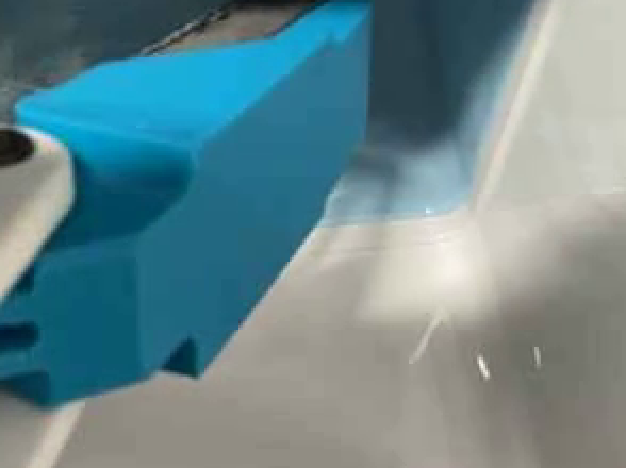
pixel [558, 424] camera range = 20.2 centimetres
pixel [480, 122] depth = 22.5 centimetres
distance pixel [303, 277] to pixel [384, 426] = 4.2 centimetres
